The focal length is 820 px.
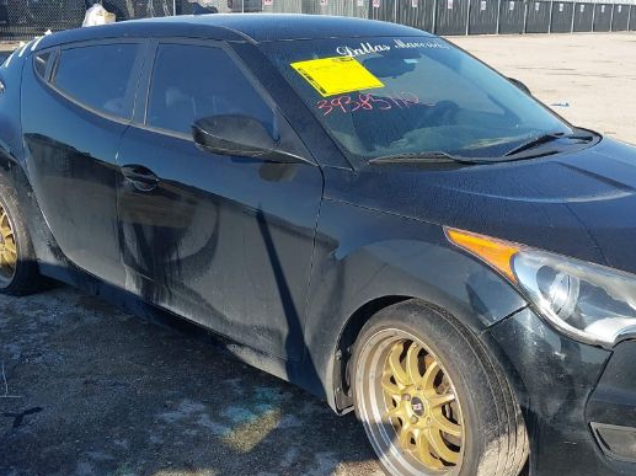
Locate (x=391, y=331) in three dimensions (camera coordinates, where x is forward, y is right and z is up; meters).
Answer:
(2.79, 0.25, -0.32)

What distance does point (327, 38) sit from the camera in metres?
3.71

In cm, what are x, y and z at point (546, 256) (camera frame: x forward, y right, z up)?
(248, 71, -6)

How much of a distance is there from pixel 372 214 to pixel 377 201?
0.18ft

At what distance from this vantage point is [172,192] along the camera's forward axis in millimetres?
3549

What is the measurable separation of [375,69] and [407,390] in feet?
4.84

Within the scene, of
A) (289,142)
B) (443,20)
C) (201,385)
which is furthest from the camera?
(443,20)

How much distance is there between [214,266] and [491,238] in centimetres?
131

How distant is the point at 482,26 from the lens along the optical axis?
41722 mm

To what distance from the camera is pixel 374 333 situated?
286 centimetres

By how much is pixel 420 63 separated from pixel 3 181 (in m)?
2.45

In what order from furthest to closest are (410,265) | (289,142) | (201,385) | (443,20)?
1. (443,20)
2. (201,385)
3. (289,142)
4. (410,265)

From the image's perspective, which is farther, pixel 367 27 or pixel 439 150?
pixel 367 27

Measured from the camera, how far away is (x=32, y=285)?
4808 millimetres

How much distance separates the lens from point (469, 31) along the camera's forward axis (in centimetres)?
4042

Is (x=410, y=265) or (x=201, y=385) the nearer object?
(x=410, y=265)

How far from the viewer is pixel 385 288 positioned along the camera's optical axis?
2.75m

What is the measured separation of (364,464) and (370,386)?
1.23 feet

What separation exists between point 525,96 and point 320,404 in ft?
6.09

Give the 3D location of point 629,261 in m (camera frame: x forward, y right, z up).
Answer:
(2.47, 0.97, -0.07)

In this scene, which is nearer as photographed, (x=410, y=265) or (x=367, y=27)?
(x=410, y=265)

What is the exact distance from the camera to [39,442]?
10.9 ft

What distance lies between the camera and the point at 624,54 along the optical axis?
30.0 meters
